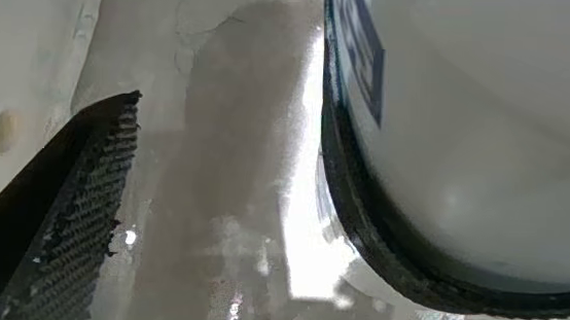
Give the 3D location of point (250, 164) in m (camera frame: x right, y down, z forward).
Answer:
(-0.015, 0.001, 0.281)

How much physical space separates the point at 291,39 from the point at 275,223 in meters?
0.081

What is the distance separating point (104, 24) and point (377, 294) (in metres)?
0.169

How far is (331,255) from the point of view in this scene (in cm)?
27.3

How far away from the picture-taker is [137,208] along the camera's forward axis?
0.931 feet

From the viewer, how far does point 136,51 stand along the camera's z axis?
0.966 ft

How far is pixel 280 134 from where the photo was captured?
282 mm

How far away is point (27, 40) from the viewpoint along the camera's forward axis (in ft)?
0.848

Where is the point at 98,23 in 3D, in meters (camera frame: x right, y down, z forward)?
(-0.084, -0.062, 0.298)

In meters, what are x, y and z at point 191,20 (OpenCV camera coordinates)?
(-0.042, -0.063, 0.295)

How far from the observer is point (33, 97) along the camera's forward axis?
0.882ft

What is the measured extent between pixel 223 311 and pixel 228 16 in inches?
5.02

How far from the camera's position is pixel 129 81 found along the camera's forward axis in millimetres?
296

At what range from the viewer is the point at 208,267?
27.5cm

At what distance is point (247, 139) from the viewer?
28.3 centimetres
